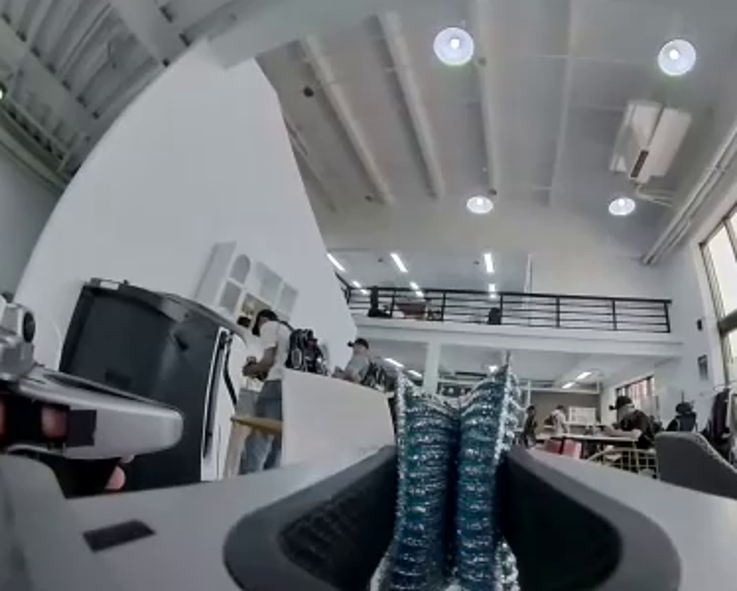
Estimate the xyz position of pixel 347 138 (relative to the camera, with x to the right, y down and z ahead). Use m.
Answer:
(-0.557, -3.270, 6.067)

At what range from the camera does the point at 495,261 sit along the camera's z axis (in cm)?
625.4

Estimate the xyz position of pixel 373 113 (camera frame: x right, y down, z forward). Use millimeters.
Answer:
(-65, -3574, 5501)

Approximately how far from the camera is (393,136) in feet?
19.363

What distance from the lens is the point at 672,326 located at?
12.878 feet

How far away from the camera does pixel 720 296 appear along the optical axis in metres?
2.802

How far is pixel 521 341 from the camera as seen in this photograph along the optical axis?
207.99 inches

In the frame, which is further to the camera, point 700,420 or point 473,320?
point 473,320

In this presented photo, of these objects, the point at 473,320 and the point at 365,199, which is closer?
the point at 473,320

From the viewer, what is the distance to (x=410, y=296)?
276.29 inches

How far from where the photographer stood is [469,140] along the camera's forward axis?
5.421m

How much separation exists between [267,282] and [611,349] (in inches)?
233.05

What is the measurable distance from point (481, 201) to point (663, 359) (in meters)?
5.094

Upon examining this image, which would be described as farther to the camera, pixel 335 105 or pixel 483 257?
pixel 483 257

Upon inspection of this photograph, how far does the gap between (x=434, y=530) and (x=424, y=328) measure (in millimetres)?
6318

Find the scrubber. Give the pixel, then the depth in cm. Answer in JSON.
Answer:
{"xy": [440, 505], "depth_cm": 8.2}

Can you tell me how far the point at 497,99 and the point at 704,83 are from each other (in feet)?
11.165

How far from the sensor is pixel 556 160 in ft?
15.162
